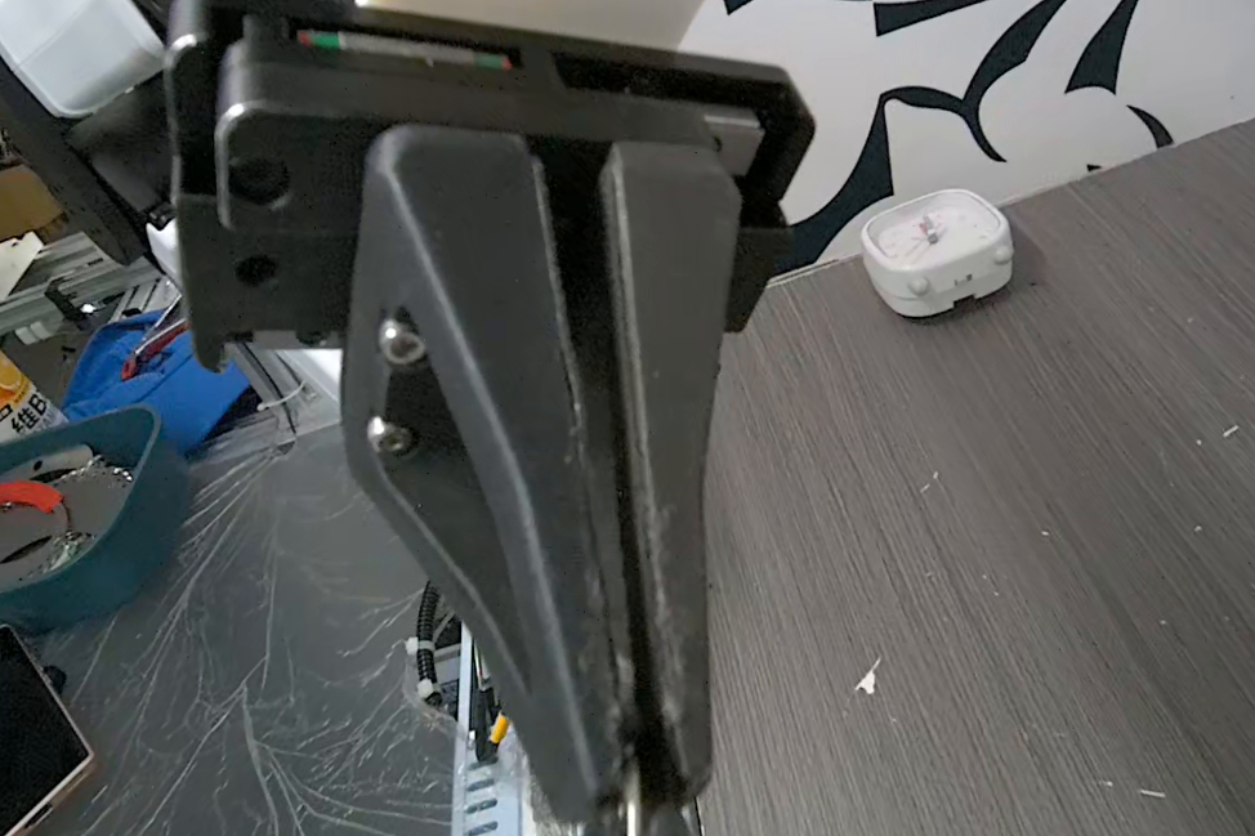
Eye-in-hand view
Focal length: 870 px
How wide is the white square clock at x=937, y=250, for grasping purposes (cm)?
10.0 cm.
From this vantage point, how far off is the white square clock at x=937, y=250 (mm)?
599 mm.
